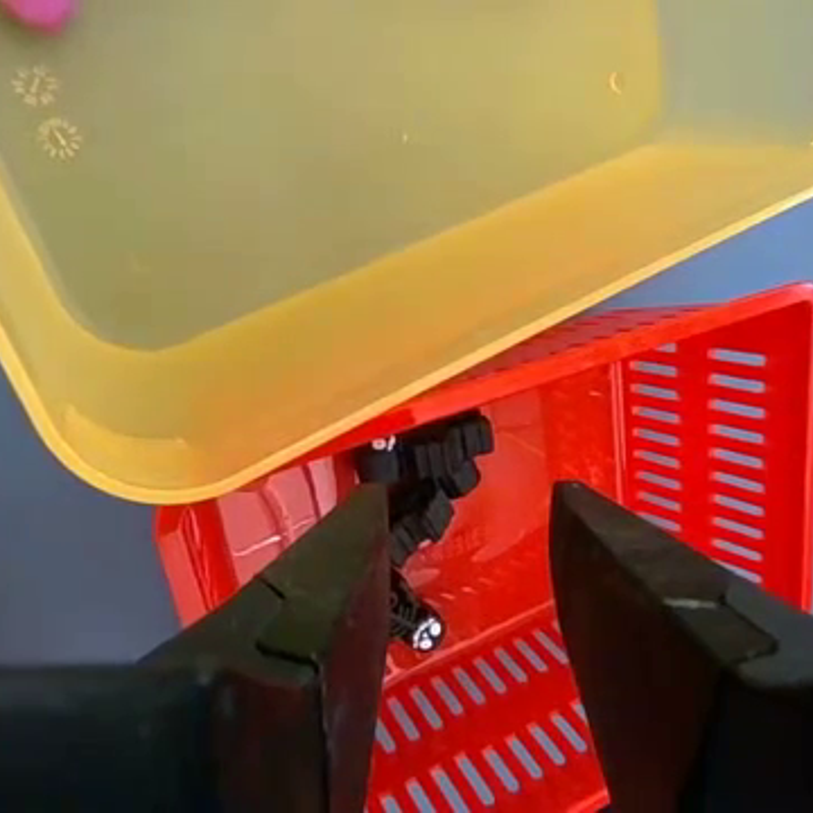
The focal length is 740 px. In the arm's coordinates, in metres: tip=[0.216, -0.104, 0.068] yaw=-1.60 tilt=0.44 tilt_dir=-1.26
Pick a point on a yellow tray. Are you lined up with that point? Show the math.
Yellow tray: pixel (272, 202)
Spot straight below the gripper: (315, 417)
Error right in the picture ≈ -0.009 m
Error up in the picture ≈ 0.051 m
Picture right, in the arm's axes = (cos(yaw), sin(yaw)) = (cos(-1.60), sin(-1.60)) = (-0.029, -1.000)
Picture up, in the arm's axes = (-sin(yaw), cos(yaw)) = (1.000, -0.029)
Move = error right × picture right + error up × picture up = -0.009 × (-0.029, -1.000) + 0.051 × (1.000, -0.029) = (0.051, 0.008) m
New position = tip + move = (0.216, -0.104) + (0.051, 0.008) = (0.267, -0.096) m
Length of the move = √(0.051² + 0.008²) = 0.052 m
Lined up (within 0.02 m)? 0.052 ≥ 0.02, so no
